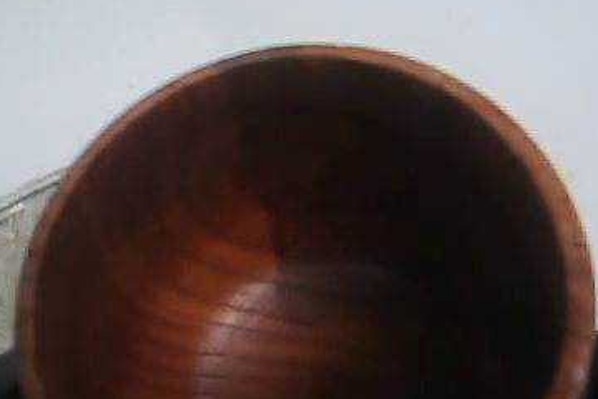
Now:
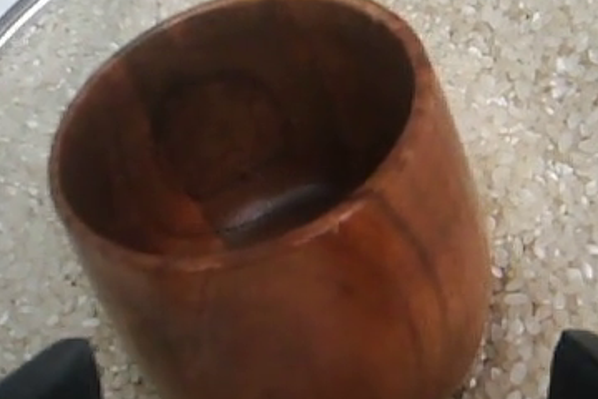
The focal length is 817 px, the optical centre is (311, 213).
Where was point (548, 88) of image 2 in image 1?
hidden
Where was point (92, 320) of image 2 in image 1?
out of view
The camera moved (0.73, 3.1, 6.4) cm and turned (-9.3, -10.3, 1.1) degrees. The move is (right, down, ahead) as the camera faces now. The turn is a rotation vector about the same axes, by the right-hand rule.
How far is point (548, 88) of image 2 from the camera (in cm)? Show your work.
Same point in image 1: hidden, so can't triangulate
Depth by eye ≈ 19.3 cm
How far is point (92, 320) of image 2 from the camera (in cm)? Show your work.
Same point in image 1: out of view, so can't triangulate
Depth by eye ≈ 19.3 cm
